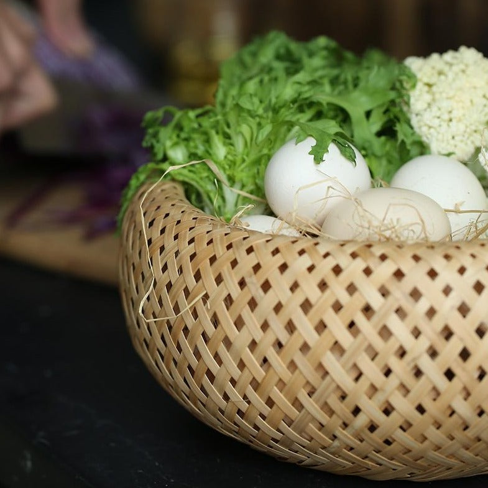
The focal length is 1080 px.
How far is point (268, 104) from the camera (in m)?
0.57
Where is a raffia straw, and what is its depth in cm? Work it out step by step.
Position in the image: (144, 230)
Edge pixels: (142, 318), (209, 159)
Apparent size = √((209 - 142)² + (318 - 159)²) = 173 px
Physical size ≈ 8.6 cm
Distance from the camera = focal length · physical size / apparent size = 1080 · 8.6 / 173 = 53.7 cm
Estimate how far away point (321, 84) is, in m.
0.59
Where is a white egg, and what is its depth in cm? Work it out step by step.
Position in the image: (388, 217)
Edge pixels: (326, 217), (446, 217)
Apparent size = 446 - 326 = 120 px
Physical size ≈ 5.4 cm
Distance from the camera = focal length · physical size / apparent size = 1080 · 5.4 / 120 = 48.6 cm
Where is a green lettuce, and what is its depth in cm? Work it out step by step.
Position in the image: (277, 116)
Edge pixels: (133, 176), (414, 81)
Apparent size = √((414 - 133)² + (176 - 81)²) = 297 px
Physical size ≈ 15.5 cm
Distance from the camera = focal length · physical size / apparent size = 1080 · 15.5 / 297 = 56.4 cm
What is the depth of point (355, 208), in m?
0.49
